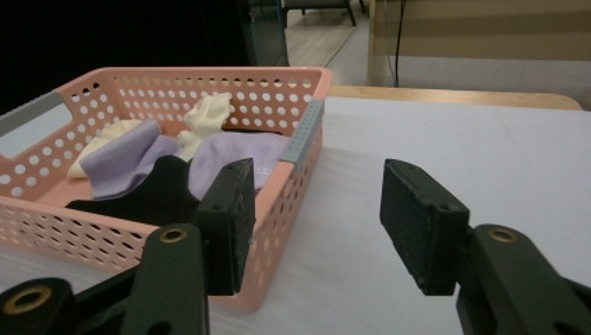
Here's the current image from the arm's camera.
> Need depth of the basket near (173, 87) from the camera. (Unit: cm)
34.4
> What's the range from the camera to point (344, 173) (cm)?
29.2
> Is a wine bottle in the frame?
no
